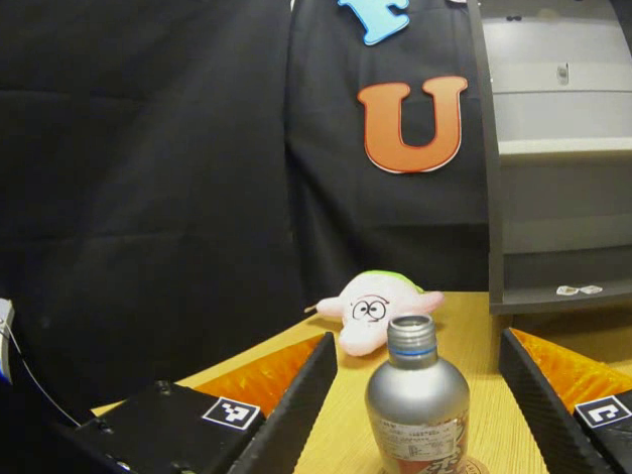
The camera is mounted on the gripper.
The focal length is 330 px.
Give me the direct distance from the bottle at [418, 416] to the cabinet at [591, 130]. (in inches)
~24.0 in
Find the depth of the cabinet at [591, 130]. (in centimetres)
~39.6 cm
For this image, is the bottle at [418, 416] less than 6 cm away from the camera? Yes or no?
No
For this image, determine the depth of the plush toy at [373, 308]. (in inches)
~21.2 in
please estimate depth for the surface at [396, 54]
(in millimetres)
~766 mm
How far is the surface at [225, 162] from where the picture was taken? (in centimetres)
~82.7 cm
